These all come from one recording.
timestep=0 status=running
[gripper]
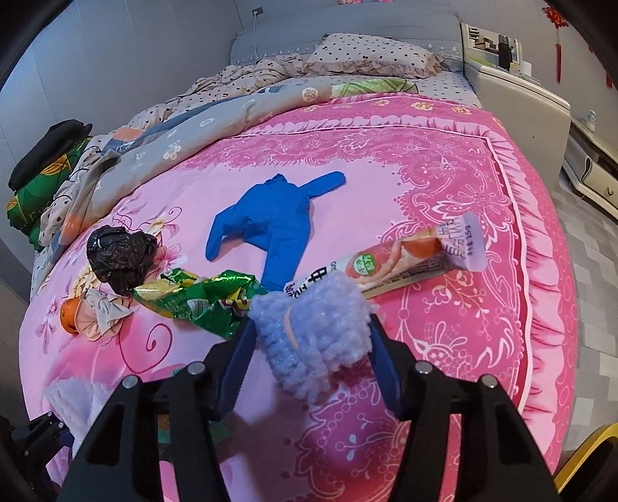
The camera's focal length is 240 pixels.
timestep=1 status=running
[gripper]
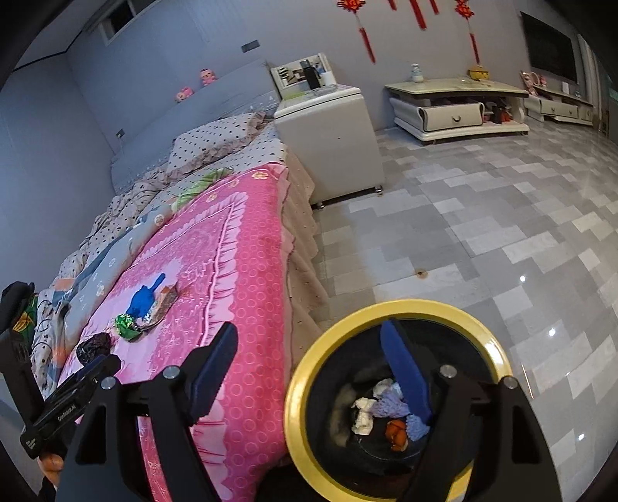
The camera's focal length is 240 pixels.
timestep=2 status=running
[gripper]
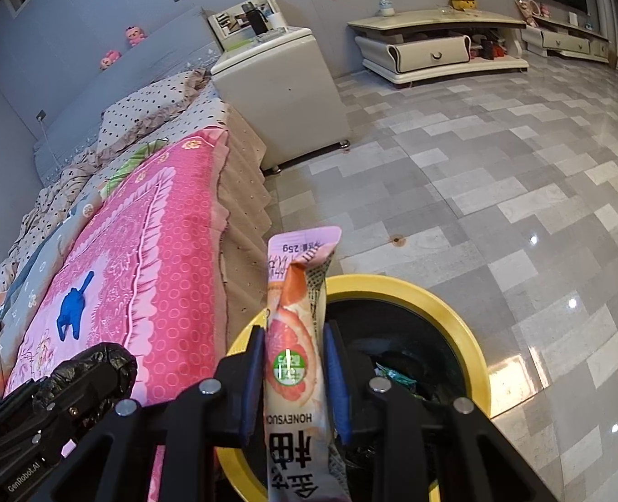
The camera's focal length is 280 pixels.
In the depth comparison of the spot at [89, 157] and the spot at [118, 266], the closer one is the spot at [118, 266].
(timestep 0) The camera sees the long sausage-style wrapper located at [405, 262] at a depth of 5 inches.
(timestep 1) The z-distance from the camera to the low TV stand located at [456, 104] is 50 inches.
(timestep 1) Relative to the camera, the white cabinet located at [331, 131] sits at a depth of 40 inches.
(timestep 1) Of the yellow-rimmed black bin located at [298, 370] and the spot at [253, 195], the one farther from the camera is the spot at [253, 195].
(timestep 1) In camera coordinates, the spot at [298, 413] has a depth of 9 inches.
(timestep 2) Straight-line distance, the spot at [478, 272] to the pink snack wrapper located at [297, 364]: 31 inches.
